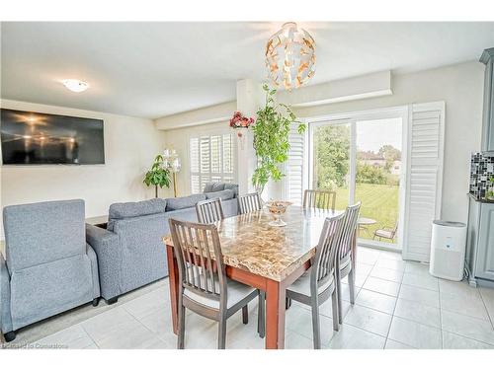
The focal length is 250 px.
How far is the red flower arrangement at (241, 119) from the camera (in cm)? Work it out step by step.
Edges: (229, 120), (254, 120)
Real span ≈ 30.6 cm
Span in the image = 254 - 229 = 25 px
Depth = focal length * real span / span in the image = 250 * 30.6 / 25 = 306.0 cm
